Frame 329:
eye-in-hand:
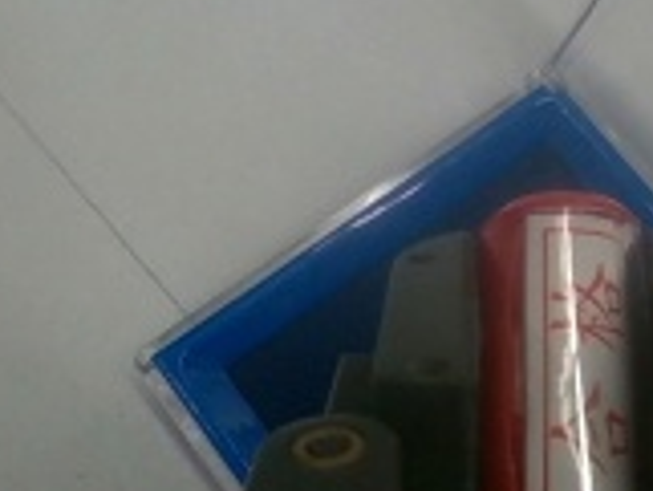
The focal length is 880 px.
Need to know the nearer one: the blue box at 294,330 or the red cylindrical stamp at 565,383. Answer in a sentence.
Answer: Looking at the blue box at 294,330 and the red cylindrical stamp at 565,383, the camera sits closer to the red cylindrical stamp.
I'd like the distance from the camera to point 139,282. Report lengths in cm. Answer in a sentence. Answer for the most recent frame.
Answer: From where the picture was taken, point 139,282 is about 16.4 cm away.
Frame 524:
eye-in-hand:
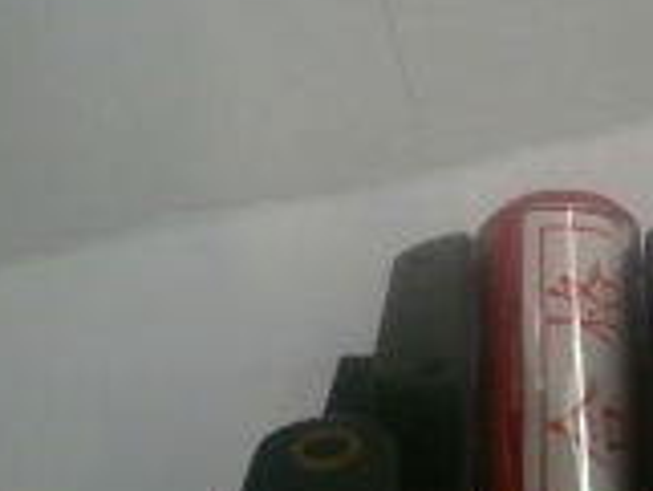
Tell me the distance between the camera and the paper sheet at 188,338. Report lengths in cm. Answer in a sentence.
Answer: The depth of the paper sheet at 188,338 is 15.5 cm.
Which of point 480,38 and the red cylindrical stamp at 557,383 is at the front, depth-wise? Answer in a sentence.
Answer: Of point 480,38 and the red cylindrical stamp at 557,383, the camera is closer to the red cylindrical stamp at 557,383.
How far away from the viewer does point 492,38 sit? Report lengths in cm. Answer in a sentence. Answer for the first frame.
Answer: The z-distance from the camera to point 492,38 is 17.6 cm.
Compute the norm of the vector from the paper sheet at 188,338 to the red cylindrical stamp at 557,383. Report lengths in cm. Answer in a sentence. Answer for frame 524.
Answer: The vector from the paper sheet at 188,338 to the red cylindrical stamp at 557,383 has a length of 8.4 cm.
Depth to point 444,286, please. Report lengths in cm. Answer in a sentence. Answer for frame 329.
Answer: The z-distance from the camera to point 444,286 is 9.1 cm.
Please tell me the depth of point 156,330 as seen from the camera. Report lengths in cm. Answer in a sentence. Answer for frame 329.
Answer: Relative to the camera, point 156,330 sits at a depth of 16.1 cm.
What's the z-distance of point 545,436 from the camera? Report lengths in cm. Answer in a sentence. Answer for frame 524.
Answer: From the lens, point 545,436 is about 8.2 cm away.
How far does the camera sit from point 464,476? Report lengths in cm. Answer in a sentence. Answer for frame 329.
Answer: In camera coordinates, point 464,476 has a depth of 7.4 cm.
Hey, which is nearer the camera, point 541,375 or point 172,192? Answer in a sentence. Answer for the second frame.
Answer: Between point 172,192 and point 541,375, the nearer to the camera turns out to be point 541,375.
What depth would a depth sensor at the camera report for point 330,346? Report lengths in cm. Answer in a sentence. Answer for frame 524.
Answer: Point 330,346 appears at a camera distance of 15.1 cm.
